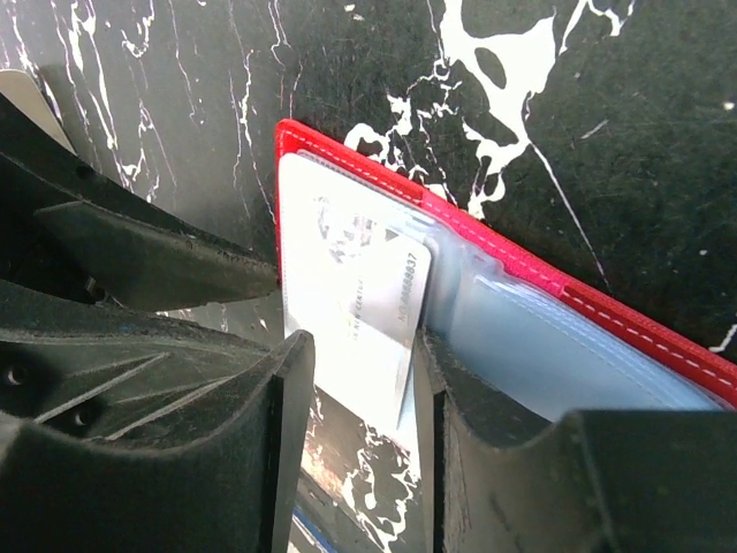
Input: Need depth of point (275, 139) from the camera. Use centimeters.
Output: 16.9 centimeters, roughly.
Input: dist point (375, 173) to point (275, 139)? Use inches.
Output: I'd say 1.9 inches.
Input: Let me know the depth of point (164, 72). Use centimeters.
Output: Somewhere near 20.8 centimeters.
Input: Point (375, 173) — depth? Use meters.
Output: 0.139 meters or so.
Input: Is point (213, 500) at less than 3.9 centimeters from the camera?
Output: No
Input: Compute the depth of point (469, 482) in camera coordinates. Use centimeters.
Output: The camera is 5.8 centimeters from point (469, 482).
